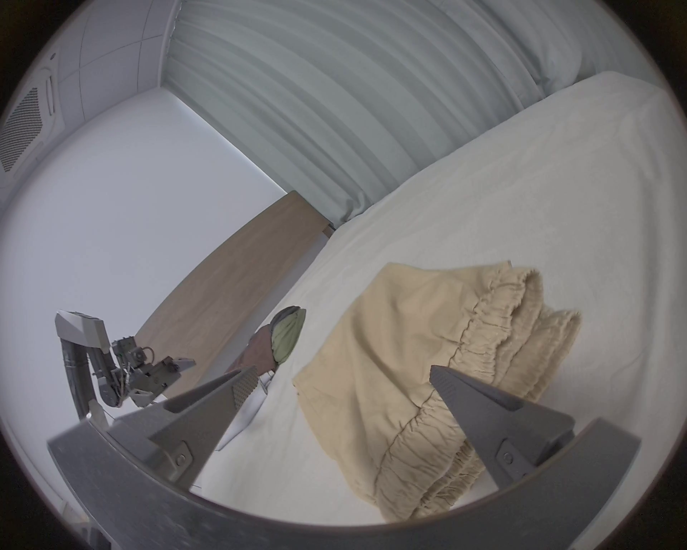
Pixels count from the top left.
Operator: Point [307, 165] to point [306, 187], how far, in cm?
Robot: 15.8cm
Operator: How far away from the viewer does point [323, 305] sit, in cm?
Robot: 49.8cm
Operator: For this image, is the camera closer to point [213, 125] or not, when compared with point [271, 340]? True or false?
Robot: False
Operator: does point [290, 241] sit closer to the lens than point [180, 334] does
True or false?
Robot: False
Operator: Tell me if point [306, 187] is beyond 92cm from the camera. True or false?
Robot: True
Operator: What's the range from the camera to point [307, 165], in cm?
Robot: 111.2cm
